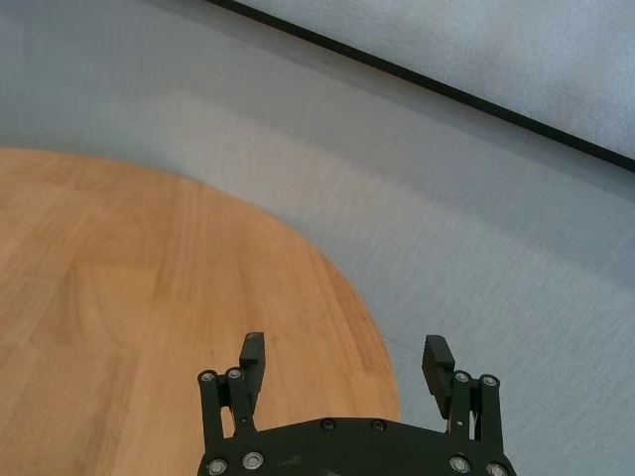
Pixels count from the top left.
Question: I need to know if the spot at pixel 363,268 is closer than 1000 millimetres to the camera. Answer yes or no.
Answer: yes

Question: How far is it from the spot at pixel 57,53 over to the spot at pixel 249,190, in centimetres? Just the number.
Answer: 35.6

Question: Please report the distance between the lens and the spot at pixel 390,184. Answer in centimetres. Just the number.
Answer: 52.1

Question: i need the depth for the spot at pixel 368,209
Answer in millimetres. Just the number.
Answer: 543

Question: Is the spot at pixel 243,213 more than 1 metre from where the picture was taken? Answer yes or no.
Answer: no

